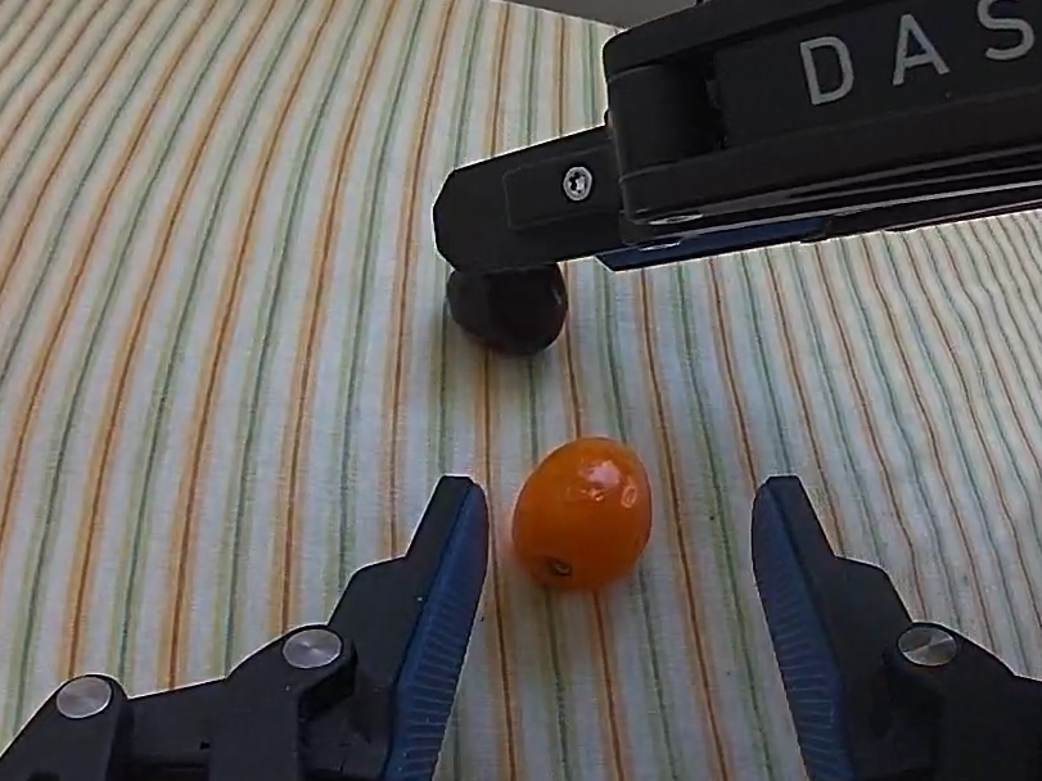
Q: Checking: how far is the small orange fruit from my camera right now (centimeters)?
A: 12.7 centimeters or so.
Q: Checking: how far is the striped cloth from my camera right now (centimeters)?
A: 14.6 centimeters or so.
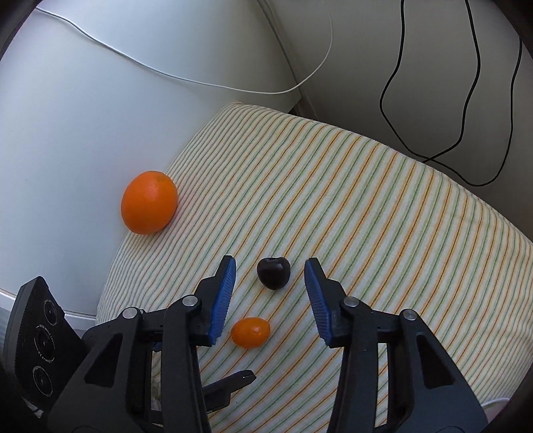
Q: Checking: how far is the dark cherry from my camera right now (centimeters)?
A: 13.2 centimeters or so.
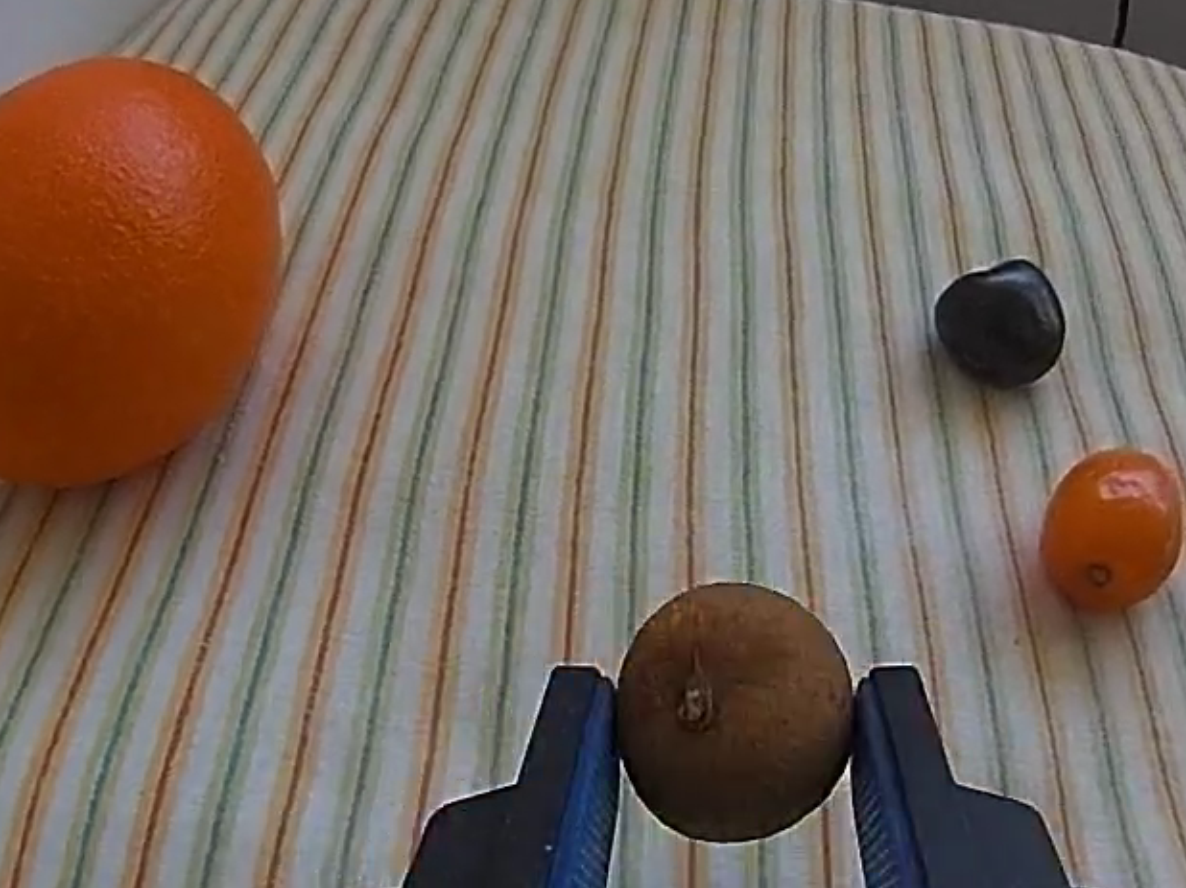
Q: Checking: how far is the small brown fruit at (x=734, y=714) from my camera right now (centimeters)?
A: 11.0 centimeters or so.
